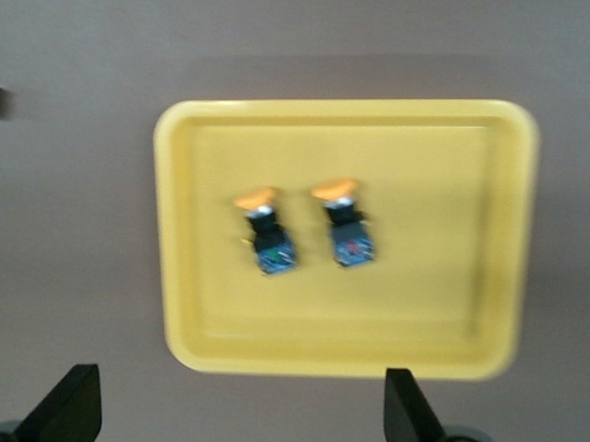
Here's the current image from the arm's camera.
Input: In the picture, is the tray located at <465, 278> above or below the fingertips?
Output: The tray located at <465, 278> appears above the fingertips in the picture.
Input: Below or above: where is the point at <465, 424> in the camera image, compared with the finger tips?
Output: The point at <465, 424> appears below the finger tips in the camera image.
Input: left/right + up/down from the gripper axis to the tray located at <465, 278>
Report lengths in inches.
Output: It's 7.6 in to the right and 1.9 in down.
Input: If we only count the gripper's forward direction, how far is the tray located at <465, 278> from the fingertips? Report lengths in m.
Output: Close to 0.302 m.
